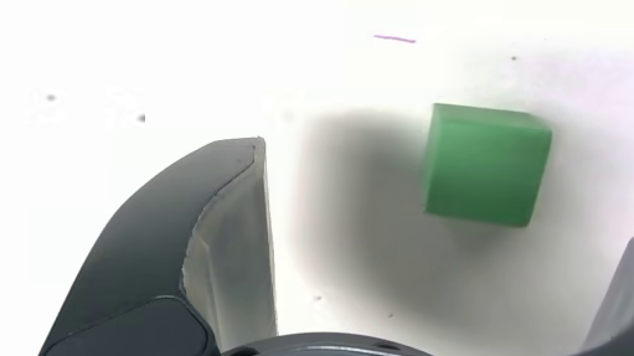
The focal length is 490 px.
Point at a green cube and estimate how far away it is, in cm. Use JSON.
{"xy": [484, 164], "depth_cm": 18.8}
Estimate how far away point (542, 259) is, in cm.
23.3
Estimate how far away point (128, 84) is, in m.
0.259
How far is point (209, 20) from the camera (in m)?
0.237
